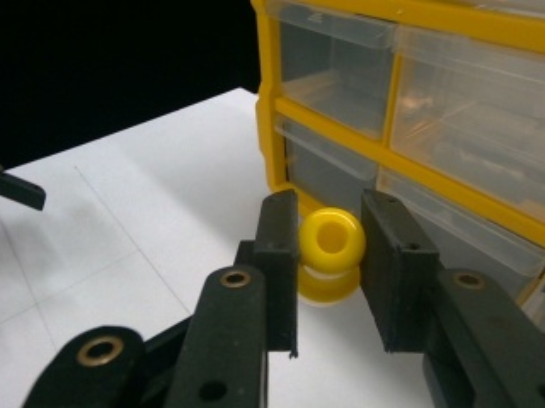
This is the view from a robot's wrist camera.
How far off is the spot at 142,267 from whoever took this picture, in cm? Leave out the unit. 34.8
What's the 3D distance the spot at 145,250 to the spot at 349,208, in cm? Leave out the unit. 19.9
Determine whether the yellow spool is positioned at a distance of less than 7cm from the camera. Yes or no? No
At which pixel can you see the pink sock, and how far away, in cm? Not found
